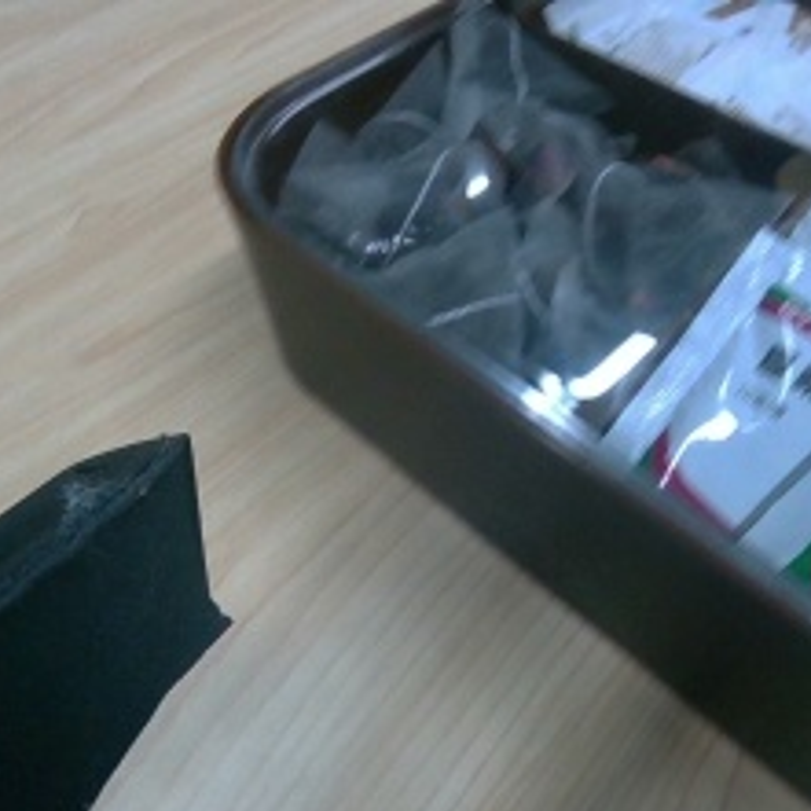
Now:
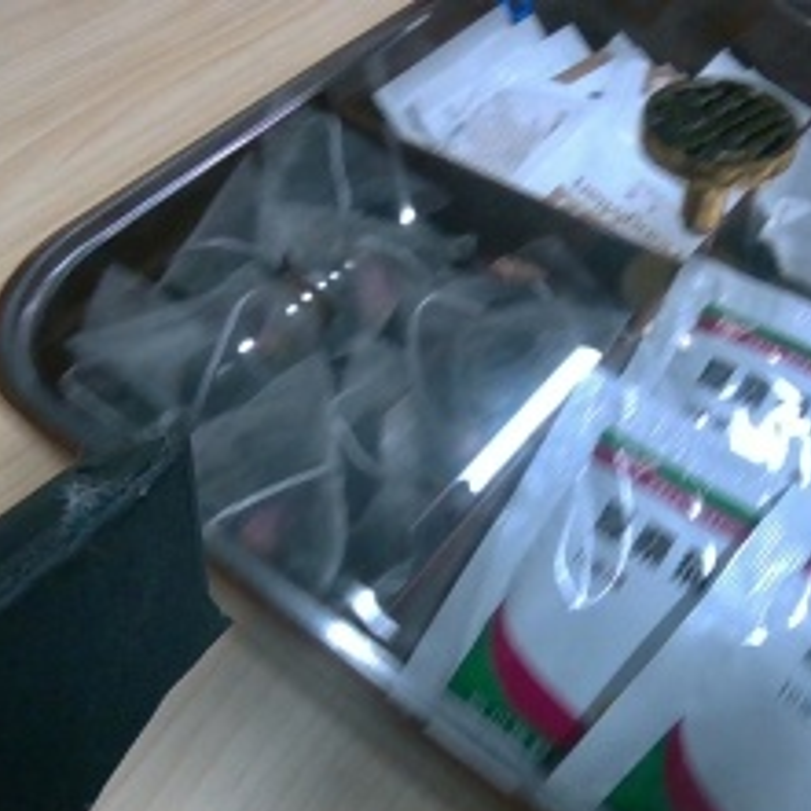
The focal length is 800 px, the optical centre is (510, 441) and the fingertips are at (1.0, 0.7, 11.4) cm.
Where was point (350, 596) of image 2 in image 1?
[540, 376]
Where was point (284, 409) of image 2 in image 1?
[478, 248]
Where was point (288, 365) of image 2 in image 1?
[479, 215]
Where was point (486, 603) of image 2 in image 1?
[652, 428]
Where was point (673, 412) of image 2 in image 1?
out of view
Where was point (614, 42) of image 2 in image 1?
out of view
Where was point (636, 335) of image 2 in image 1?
[801, 211]
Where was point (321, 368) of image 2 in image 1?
[508, 220]
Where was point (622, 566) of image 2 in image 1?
[782, 399]
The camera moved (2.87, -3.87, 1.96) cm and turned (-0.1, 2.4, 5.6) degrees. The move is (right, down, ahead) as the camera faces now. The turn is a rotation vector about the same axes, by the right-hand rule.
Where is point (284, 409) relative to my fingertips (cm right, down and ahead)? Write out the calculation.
Same point in image 1: (478, 248)
Lens distortion: small
Without the rotation = (478, 248) rotated by (0.1, -2.4, -5.6) degrees = (426, 252)
Disparity in y = 252 - 409 = -157 px
Pixels from centre = 252 - 441 = -189 px
Depth = (focal length * move down - pixels from centre * move ahead) / disparity = (800 * (-3.87) - (-189) * 1.96) / (-157) = (-3096 - (-370.44)) / (-157) = -2725.56 / (-157) = 17.4 cm
Right of the camera = (x - centre x) * depth / focal length = (284 - 510) * 17.4 / 800 = -4.9 cm
Down from the camera = (y - centre y) * depth / focal length = (409 - 441) * 17.4 / 800 = -0.7 cm
Offset = (right, down, depth) - fingertips = (-4.9, -0.7, 17.4) - (1.0, 0.7, 11.4) = (-5.9, -1.4, 6.0) cm
Between the fingers? no
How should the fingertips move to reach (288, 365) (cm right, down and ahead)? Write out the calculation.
Same point in image 1: (479, 215)
Lens distortion: small
Without the rotation = (479, 215) rotated by (0.1, -2.4, -5.6) degrees = (423, 219)
Disparity in y = 219 - 365 = -146 px
Pixels from centre = 219 - 441 = -222 px
Depth = (focal length * move down - pixels from centre * move ahead) / disparity = (800 * (-3.87) - (-222) * 1.96) / (-146) = (-3096 - (-435.12)) / (-146) = -2660.88 / (-146) = 18.2 cm
Right of the camera = (x - centre x) * depth / focal length = (288 - 510) * 18.2 / 800 = -5.1 cm
Down from the camera = (y - centre y) * depth / focal length = (365 - 441) * 18.2 / 800 = -1.7 cm
Offset = (right, down, depth) - fingertips = (-5.1, -1.7, 18.2) - (1.0, 0.7, 11.4) = (-6.1, -2.4, 6.8) cm
Between the fingers? no
